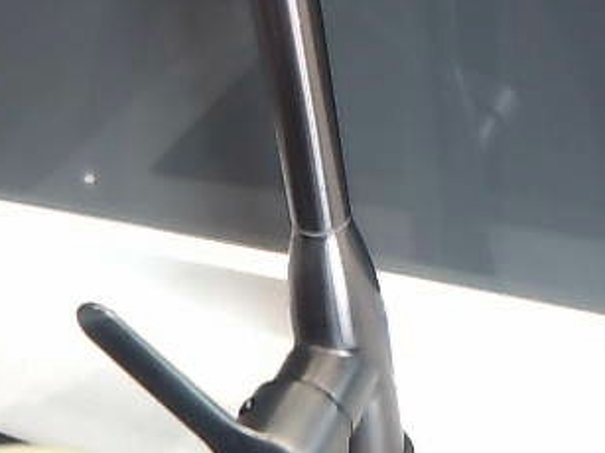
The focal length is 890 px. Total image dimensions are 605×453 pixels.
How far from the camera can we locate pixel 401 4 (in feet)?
1.214

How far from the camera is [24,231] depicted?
0.558 meters

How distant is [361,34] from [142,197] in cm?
18.6

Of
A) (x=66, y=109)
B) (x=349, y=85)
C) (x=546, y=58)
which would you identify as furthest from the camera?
(x=66, y=109)

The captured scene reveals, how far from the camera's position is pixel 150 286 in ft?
1.734

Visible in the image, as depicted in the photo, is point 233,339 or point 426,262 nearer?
point 426,262

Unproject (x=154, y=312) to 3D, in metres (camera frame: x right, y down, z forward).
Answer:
(-0.088, 0.051, 0.537)

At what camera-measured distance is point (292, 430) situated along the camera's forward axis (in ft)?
1.137

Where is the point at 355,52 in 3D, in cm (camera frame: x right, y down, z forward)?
(2.4, -7.7, 39.3)

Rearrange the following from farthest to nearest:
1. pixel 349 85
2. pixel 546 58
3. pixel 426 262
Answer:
pixel 426 262
pixel 349 85
pixel 546 58

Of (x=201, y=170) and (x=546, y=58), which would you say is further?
(x=201, y=170)

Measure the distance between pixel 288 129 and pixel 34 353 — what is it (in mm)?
283

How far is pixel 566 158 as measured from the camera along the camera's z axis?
0.381m

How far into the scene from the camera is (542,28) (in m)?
0.351

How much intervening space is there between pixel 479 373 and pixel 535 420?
0.108 ft

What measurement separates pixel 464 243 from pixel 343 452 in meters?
0.122

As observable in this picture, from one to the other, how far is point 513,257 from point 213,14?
0.592 feet

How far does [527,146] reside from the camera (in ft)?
1.264

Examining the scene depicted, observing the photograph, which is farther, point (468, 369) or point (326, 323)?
point (468, 369)

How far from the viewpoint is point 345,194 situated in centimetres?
35.2

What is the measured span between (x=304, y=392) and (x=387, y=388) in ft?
0.175

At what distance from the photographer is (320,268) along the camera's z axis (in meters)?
0.360

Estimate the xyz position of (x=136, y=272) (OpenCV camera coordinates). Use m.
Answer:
(-0.097, 0.027, 0.527)
